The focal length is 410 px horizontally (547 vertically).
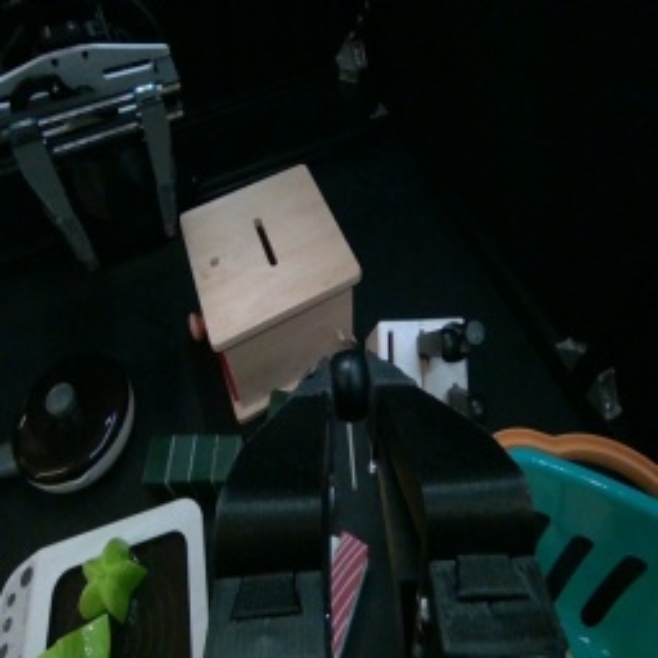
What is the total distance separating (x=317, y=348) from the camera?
1.318 ft

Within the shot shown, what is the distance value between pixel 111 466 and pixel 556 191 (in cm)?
46.6

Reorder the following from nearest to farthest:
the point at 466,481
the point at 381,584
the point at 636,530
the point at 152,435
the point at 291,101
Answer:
1. the point at 466,481
2. the point at 636,530
3. the point at 381,584
4. the point at 152,435
5. the point at 291,101

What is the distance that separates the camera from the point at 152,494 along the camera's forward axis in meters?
0.369

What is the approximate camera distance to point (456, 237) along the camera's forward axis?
1.679 ft

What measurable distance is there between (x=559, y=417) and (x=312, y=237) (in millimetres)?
267

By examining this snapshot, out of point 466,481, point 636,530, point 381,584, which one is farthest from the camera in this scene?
point 381,584

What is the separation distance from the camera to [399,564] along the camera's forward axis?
0.104 metres

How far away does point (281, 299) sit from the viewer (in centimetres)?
35.4

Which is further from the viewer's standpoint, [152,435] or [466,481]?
[152,435]

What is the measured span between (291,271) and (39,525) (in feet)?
0.931

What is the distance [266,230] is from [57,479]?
0.833 ft

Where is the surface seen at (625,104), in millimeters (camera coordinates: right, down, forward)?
(222, -126, 301)

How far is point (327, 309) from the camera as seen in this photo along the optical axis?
377mm

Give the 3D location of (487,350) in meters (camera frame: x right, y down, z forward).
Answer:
(0.163, 0.019, 0.421)

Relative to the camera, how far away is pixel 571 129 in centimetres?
34.8

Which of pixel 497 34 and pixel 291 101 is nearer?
pixel 497 34

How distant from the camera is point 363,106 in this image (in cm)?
67.7

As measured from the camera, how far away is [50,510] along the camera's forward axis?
36.6cm

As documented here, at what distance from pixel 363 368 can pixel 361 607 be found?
0.236m

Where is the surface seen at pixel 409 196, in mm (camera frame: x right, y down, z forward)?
(110, -135, 559)

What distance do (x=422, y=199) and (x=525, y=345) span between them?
21.3cm

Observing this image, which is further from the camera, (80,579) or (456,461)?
(80,579)
